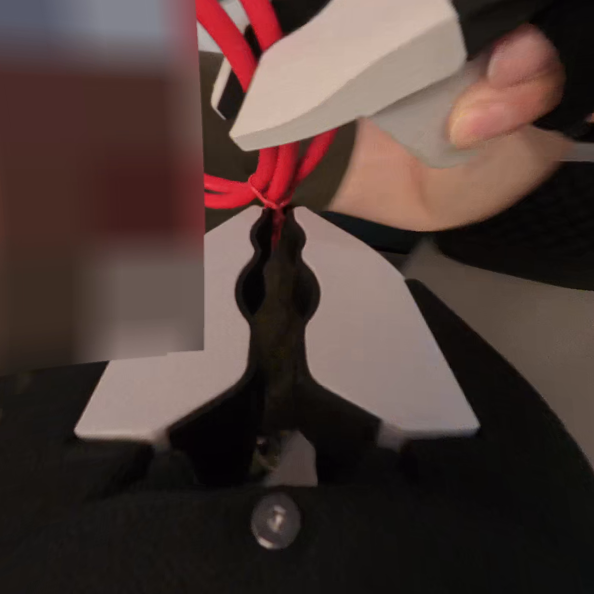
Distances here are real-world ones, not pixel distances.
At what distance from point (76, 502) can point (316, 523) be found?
33mm

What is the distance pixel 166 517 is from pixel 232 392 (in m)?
0.022

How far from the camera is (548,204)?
1.150ft

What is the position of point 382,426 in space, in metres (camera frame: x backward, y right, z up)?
(-0.069, 0.013, -0.020)

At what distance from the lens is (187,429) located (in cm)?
6.9

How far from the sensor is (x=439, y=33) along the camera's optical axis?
0.069m

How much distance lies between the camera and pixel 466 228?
38.1 centimetres

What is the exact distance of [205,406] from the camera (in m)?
0.071

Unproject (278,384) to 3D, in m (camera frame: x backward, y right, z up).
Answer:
(-0.488, -0.022, -0.095)

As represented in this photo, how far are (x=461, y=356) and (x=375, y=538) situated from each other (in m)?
0.038

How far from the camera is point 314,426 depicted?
78mm

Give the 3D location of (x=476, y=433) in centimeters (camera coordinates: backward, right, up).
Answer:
(-6.9, 2.8, -2.1)

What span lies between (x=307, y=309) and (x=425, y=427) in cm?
4.1

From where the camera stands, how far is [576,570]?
56 mm

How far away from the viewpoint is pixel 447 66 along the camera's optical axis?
0.076m

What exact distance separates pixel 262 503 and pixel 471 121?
91 millimetres

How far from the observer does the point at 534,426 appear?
0.070m
